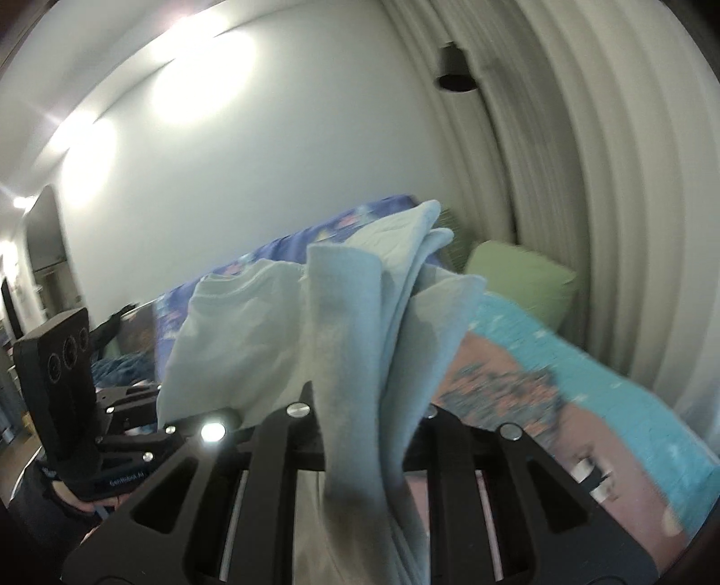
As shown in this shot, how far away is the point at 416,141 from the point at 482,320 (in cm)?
107.7

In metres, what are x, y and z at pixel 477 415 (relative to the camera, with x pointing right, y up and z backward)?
(0.194, -0.204, -0.397)

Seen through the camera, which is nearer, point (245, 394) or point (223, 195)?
point (245, 394)

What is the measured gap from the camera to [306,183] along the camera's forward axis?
4.289 ft

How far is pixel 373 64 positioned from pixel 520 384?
1640 millimetres

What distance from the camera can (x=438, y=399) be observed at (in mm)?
476

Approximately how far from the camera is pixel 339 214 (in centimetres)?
123.1

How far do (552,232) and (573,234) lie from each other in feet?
0.320

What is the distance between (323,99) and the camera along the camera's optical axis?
120.6cm

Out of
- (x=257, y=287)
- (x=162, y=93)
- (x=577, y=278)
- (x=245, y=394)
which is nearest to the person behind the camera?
(x=245, y=394)

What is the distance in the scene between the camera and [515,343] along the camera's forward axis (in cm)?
56.9

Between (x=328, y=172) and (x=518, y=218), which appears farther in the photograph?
(x=328, y=172)

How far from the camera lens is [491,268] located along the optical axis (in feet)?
2.894

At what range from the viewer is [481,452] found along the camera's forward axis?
0.202 feet

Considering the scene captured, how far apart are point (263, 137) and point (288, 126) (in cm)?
14.7

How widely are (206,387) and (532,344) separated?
633mm

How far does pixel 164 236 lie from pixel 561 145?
1.871m

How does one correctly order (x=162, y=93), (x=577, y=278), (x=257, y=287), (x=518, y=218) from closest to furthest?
(x=257, y=287) → (x=577, y=278) → (x=518, y=218) → (x=162, y=93)

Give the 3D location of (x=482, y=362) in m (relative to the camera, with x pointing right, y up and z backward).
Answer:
(0.265, -0.154, -0.549)

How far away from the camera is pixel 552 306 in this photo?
59.8 cm

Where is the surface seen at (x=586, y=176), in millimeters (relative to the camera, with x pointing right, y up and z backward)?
(618, 312, -516)

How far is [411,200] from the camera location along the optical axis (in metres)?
1.200

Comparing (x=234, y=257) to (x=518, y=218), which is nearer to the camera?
(x=518, y=218)
